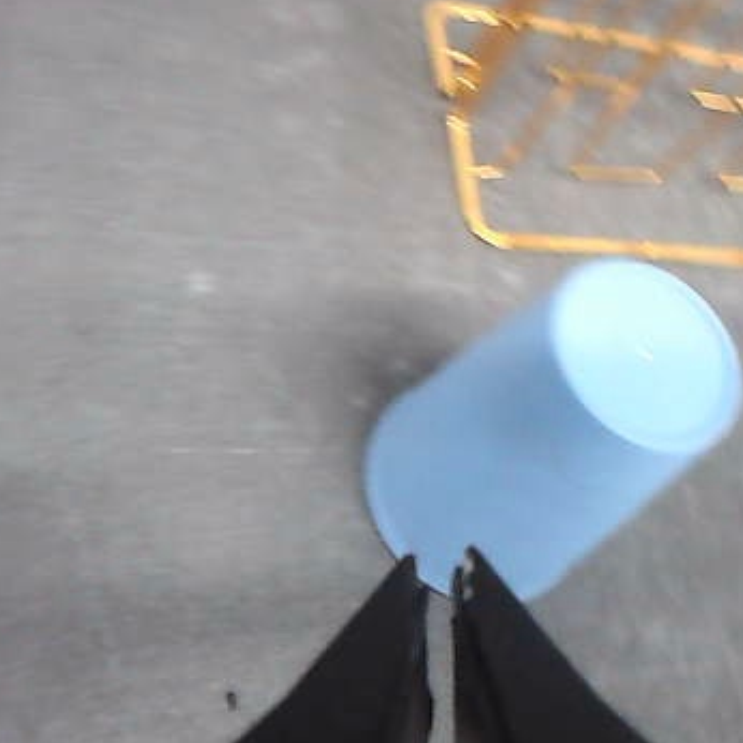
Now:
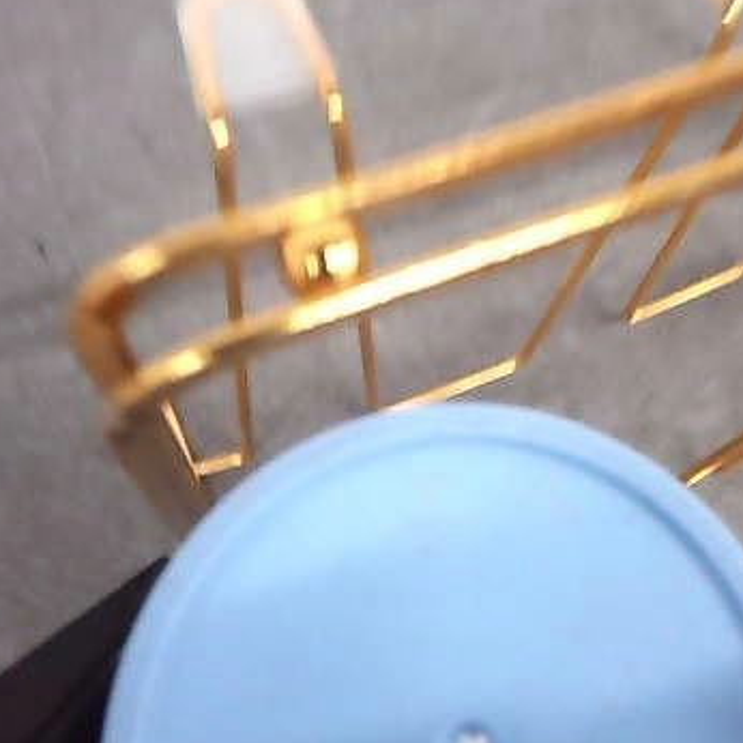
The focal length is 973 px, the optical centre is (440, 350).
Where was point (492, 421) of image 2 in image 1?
moved
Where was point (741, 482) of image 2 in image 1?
[727, 197]
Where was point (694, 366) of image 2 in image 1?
[716, 138]
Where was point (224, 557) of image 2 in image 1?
moved
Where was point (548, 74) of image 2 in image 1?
out of view
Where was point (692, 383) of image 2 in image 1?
[713, 144]
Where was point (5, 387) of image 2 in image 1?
out of view
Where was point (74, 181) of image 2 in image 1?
out of view
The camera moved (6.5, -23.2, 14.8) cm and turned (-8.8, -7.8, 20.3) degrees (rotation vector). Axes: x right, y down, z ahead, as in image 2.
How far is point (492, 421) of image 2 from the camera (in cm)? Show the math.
Same point in image 1: it moved, so can't triangulate
Depth ~ 8.7 cm
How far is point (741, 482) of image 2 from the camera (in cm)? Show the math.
Same point in image 1: (727, 197)
Lens distortion: small
With the camera's turn undone = (727, 197) rotated by (8.8, 7.8, -20.3) degrees = (785, -95)
Parallax in y = -95 - 482 = -577 px
Pixels from centre = -95 - 350 = -445 px
Depth = (focal length * move down - pixels from centre * move ahead) / parallax = (973 * (-23.2) - (-445) * 14.8) / (-577) = (-22573.6 - (-6586)) / (-577) = -15987.6 / (-577) = 27.7 cm
